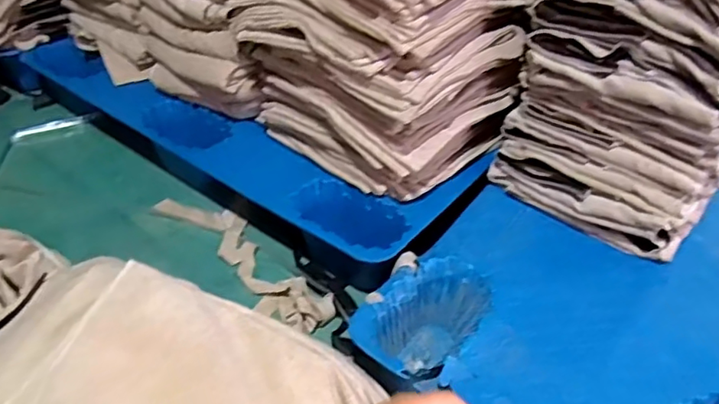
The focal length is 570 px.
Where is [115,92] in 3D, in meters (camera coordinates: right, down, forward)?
(-0.567, -0.254, 1.334)

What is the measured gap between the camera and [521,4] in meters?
1.058

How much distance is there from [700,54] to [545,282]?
1.339ft

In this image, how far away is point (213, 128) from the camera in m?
1.224

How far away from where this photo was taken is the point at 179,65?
1215 mm

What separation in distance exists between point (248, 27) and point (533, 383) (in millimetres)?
745

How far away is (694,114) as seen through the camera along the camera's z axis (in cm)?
84.0

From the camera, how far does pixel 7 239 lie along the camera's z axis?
3.381ft

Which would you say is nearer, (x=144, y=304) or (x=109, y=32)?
(x=144, y=304)

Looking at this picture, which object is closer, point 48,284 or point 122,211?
point 48,284

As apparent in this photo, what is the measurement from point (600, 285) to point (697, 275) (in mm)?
175

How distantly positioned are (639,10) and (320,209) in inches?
24.41

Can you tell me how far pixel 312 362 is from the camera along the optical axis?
73.0cm

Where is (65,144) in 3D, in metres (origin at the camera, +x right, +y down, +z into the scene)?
(-0.709, -0.137, 1.381)

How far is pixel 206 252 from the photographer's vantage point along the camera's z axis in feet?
3.715

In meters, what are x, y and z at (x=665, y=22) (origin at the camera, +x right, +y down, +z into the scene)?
(0.448, -0.262, 0.838)

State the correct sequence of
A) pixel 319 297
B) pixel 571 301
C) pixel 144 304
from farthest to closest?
pixel 319 297 > pixel 571 301 > pixel 144 304

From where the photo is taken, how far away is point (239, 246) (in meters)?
1.141

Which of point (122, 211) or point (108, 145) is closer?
point (122, 211)

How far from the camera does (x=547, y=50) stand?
0.943 meters

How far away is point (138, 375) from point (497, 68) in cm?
80.4

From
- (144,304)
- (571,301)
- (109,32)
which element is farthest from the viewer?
(109,32)

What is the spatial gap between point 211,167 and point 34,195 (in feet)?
1.411
